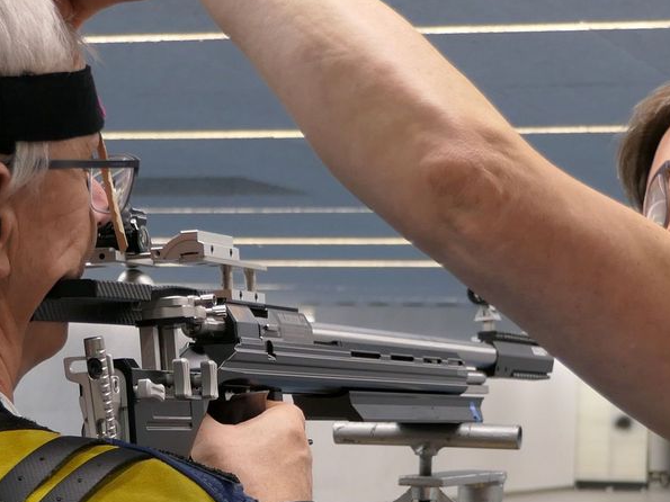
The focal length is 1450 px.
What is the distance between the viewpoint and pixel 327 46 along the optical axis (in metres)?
0.94

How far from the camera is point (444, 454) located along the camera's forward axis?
20.3 metres

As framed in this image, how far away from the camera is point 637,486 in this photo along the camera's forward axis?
2584 centimetres

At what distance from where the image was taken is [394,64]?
92 centimetres

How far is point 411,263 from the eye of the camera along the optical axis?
14.5 metres

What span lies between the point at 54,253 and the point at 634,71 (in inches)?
229

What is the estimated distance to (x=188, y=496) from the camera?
111 cm

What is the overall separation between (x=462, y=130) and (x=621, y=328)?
0.20 metres

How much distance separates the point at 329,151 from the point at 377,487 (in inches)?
717

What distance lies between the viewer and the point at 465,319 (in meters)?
19.5

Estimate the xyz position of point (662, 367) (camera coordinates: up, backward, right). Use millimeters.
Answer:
(-83, -1034, 234)

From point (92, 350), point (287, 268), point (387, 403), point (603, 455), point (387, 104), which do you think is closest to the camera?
point (387, 104)

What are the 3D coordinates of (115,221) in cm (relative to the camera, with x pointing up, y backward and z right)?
(3, -151, -23)

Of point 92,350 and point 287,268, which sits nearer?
point 92,350

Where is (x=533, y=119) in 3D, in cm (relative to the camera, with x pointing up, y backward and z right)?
(73, -801, 110)

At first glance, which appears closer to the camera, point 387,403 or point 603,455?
point 387,403

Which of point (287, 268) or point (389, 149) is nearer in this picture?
point (389, 149)

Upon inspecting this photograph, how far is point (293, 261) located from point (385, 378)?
12437mm

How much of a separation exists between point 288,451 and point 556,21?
4.62 metres

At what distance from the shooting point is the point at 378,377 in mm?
2467

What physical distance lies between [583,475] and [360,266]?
12265 mm

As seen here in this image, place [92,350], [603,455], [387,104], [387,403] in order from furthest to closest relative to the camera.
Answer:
[603,455], [387,403], [92,350], [387,104]

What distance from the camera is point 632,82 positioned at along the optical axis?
7.03 meters
